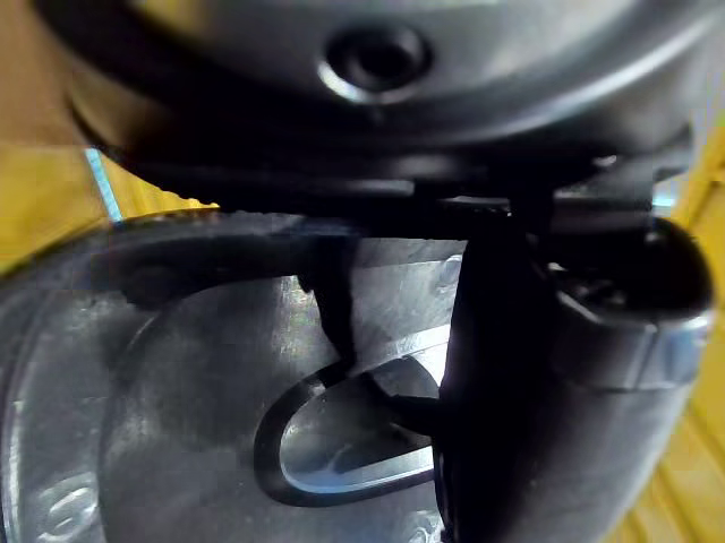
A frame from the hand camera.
What's the camera depth reading for the spot at pixel (110, 233)?
6.8 centimeters
Depth to the spot at pixel (105, 371), please.
9.8 centimeters
Need the closer of the spot at pixel (67, 348) and the spot at pixel (349, 167) to the camera.
The spot at pixel (349, 167)
What depth does the camera see the spot at pixel (101, 277) at?
7.5 centimeters
